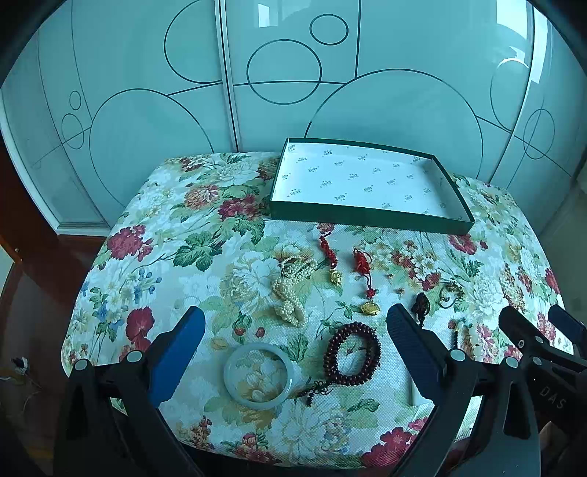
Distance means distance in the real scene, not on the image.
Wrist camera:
straight-line distance pixel [466, 257] to pixel [448, 309]:
10.9 cm
straight-line distance pixel [346, 232] to pixel [368, 179]:
14.4 cm
straight-line distance pixel [193, 235] to pixel [232, 321]:
15.1 cm
pixel [261, 94] depth estimate:
39.0 cm
depth to pixel [346, 232]:
31.3 cm
estimated depth of pixel [466, 257]:
28.0 cm
